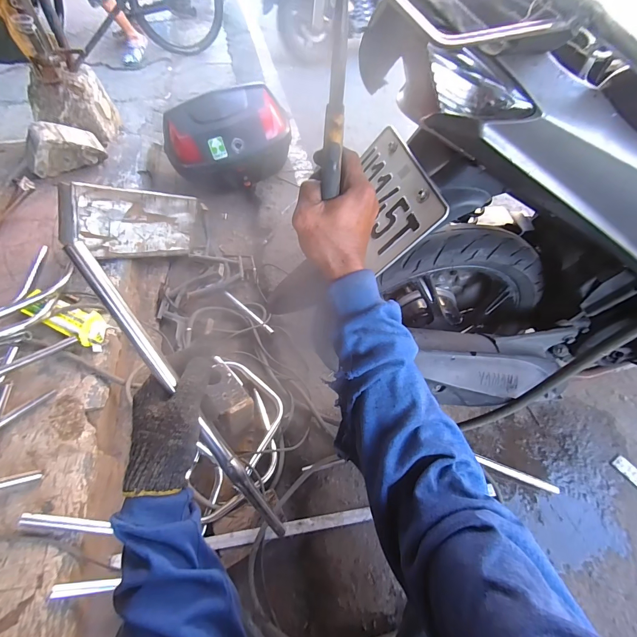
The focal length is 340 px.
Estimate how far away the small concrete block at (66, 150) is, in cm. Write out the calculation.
Edge pixels: (25, 150), (106, 150)
True size ≈ 31.6 cm
Size in the image = 106 - 25 = 81 px
Distance from the camera = focal length * true size / size in the image = 340 * 31.6 / 81 = 132.6 cm
